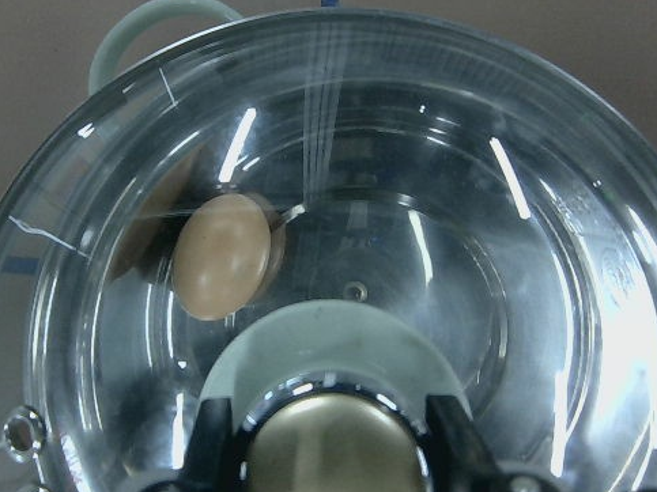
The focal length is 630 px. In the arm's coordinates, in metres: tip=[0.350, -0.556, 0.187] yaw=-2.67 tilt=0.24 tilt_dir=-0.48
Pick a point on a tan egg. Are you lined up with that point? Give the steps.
Tan egg: pixel (225, 243)
Going straight down, the gripper lands at: (326, 431)
Offset right in the image ≈ -0.052 m
Offset up in the image ≈ 0.050 m
Image right, in the arm's axes = (cos(yaw), sin(yaw)) = (cos(-2.67), sin(-2.67)) = (-0.891, -0.454)
Image up, in the arm's axes = (-sin(yaw), cos(yaw)) = (0.454, -0.891)
Move = offset right · image right + offset up · image up = -0.052 · (-0.891, -0.454) + 0.050 · (0.454, -0.891) = (0.069, -0.021) m
Goal = tip + move = (0.350, -0.556) + (0.069, -0.021) = (0.419, -0.577) m
Length of the move = √(0.069² + (-0.021)²) = 0.072 m
Lined up (within 0.02 m)? 0.072 ≥ 0.02, so no
